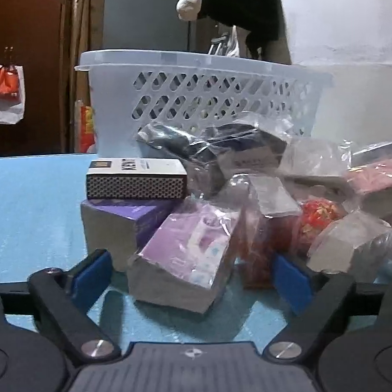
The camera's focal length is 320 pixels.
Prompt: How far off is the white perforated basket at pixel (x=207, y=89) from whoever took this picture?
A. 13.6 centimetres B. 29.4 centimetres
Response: B

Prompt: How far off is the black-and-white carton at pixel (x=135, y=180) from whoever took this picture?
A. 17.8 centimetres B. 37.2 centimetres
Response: A

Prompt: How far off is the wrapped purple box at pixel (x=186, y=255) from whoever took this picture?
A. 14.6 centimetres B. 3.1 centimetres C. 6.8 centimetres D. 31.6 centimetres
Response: A

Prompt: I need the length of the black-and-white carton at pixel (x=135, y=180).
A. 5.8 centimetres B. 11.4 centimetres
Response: A

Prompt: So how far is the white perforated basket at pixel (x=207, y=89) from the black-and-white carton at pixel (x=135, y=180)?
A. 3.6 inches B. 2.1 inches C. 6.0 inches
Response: C

